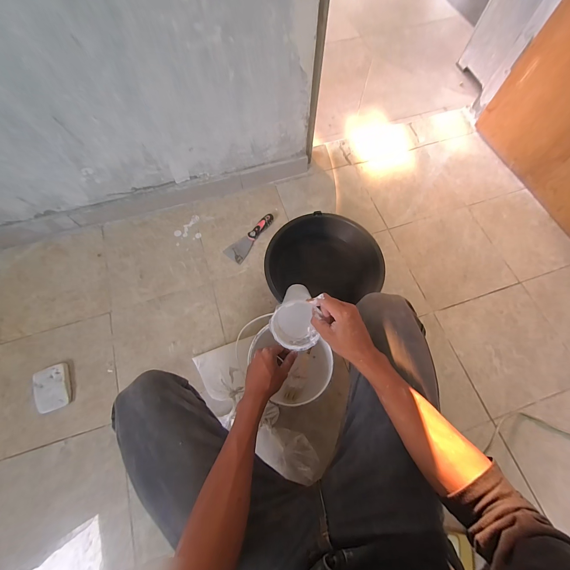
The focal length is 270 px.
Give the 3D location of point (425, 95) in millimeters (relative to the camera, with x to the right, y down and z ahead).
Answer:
(609, -817, 1162)

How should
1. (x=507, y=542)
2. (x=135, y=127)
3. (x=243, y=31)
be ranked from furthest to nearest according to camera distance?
(x=135, y=127) → (x=243, y=31) → (x=507, y=542)

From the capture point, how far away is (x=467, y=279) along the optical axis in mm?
800

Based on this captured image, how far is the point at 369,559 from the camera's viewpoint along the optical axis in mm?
342

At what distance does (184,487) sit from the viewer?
379mm

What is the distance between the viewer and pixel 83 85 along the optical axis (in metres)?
0.540

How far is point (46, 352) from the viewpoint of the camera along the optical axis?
69.7cm

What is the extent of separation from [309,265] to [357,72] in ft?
3.339

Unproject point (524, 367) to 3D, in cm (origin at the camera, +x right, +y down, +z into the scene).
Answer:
(63.3, 21.8, 71.0)

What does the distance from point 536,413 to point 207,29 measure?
3.740ft

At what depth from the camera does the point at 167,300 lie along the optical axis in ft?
2.544

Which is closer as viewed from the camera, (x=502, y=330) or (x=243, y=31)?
(x=243, y=31)

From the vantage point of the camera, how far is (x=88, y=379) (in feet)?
2.251

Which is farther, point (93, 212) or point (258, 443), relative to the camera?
point (93, 212)

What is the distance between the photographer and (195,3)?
494 millimetres

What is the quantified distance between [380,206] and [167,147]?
26.18 inches

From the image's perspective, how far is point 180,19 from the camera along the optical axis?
50.6cm

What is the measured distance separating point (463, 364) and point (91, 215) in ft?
3.767

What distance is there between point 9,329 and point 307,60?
3.350ft

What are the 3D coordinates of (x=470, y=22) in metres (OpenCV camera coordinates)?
(0.898, -1.275, 1.303)

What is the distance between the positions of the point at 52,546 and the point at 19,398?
13.18 inches

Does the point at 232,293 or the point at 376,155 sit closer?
the point at 232,293

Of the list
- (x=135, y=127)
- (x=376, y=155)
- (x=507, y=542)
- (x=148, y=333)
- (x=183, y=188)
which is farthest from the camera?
(x=376, y=155)
